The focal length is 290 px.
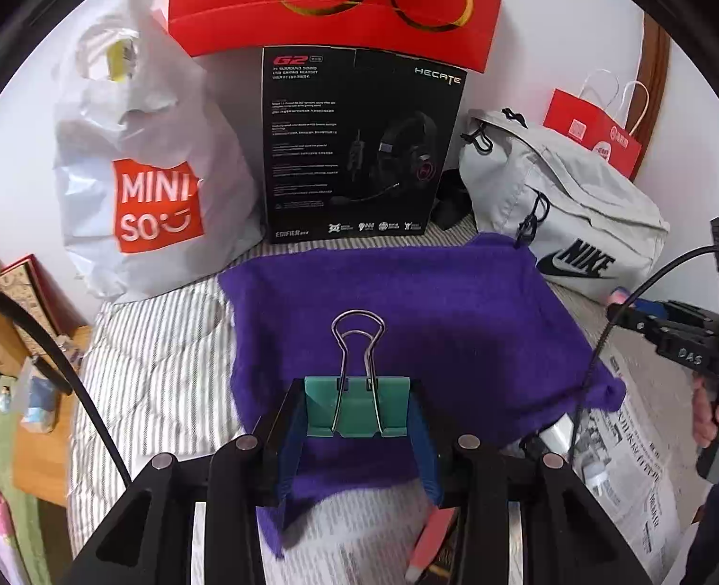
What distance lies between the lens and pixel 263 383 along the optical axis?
0.629 feet

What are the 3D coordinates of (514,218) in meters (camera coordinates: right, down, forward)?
(0.193, -0.096, 0.319)

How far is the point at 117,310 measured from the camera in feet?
0.816

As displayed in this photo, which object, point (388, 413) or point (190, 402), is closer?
point (388, 413)

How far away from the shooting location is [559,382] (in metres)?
0.239

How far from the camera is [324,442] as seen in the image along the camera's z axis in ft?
0.617

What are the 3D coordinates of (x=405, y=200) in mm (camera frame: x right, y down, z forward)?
(58, -115, 348)

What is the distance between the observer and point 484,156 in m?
0.332

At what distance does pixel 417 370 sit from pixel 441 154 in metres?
0.246

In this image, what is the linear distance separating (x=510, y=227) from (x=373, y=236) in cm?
18.0

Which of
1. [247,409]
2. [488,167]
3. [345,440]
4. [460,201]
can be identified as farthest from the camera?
[460,201]

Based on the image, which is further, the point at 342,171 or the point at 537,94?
the point at 537,94

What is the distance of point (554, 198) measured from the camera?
29.1cm

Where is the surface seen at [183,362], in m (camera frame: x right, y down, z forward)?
(-0.159, 0.060, 0.223)

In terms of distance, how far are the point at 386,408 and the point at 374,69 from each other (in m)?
0.285

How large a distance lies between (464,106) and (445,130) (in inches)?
4.99

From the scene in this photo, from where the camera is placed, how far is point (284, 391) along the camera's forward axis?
0.210 m

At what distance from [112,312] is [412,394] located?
339 mm

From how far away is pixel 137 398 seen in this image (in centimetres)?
19.0

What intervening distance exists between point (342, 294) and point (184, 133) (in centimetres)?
20.7

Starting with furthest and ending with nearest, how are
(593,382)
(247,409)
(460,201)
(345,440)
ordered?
(460,201), (593,382), (345,440), (247,409)

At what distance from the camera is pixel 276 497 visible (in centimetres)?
5.8

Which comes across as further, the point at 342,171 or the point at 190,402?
the point at 342,171
